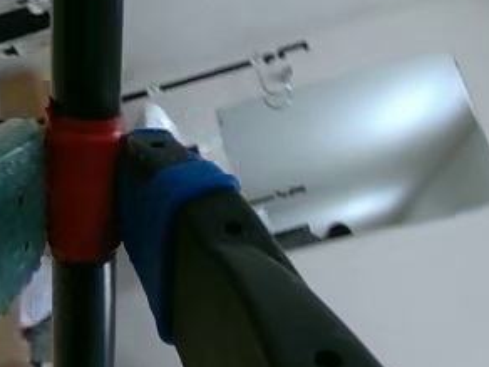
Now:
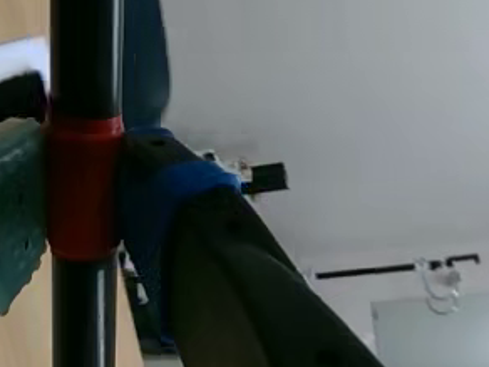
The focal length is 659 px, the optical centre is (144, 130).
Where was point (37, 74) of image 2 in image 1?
out of view
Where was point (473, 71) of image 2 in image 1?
out of view
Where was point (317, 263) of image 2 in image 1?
[159, 75]
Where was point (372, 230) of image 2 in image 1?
[208, 38]
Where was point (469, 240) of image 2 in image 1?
[298, 34]
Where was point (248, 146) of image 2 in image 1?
out of view
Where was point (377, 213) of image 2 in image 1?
[211, 20]
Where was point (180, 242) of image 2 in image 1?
on the gripper
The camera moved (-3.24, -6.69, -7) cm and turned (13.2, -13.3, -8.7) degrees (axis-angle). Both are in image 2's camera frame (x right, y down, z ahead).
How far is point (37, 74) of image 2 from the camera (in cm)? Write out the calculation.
In image 1: out of view, so can't triangulate
Depth by eye ≈ 42.2 cm
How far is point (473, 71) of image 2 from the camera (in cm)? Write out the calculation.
In image 1: out of view, so can't triangulate
Depth by eye ≈ 163.6 cm
